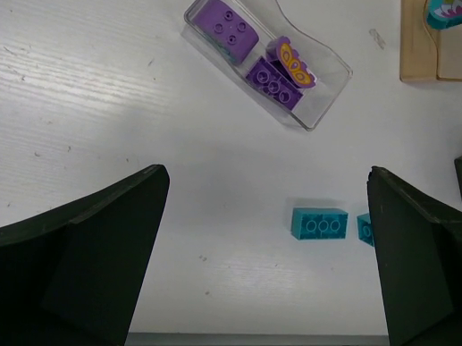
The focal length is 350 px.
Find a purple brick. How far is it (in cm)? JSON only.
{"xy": [219, 22], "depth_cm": 32.6}
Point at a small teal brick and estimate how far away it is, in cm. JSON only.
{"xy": [313, 223], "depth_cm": 40.4}
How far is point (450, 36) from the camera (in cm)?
47.0
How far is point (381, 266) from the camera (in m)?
0.120
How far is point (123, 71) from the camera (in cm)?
33.8
